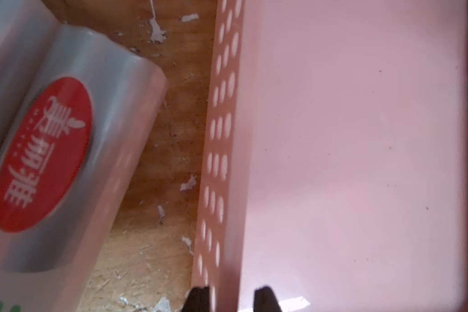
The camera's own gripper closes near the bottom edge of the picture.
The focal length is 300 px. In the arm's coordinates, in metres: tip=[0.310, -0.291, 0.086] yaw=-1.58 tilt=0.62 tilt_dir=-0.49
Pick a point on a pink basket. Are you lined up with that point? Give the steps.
Pink basket: pixel (336, 189)
Spot straight below the gripper: (224, 303)
Gap right in the image ~ 0.089 m
Gap up in the image ~ 0.025 m
Image right, in the arm's axes = (cos(yaw), sin(yaw)) = (cos(-1.58), sin(-1.58)) = (-0.009, -1.000)
Image up, in the arm's axes = (-sin(yaw), cos(yaw)) = (1.000, -0.009)
Move = gap right * image right + gap up * image up = 0.089 * (-0.009, -1.000) + 0.025 * (1.000, -0.009) = (0.024, -0.089) m
Goal = tip + move = (0.310, -0.291) + (0.024, -0.089) = (0.334, -0.380) m
Distance to move = sqrt(0.024**2 + (-0.089)**2) = 0.092 m
Lined up (within 0.02 m)? 0.092 >= 0.02, so no
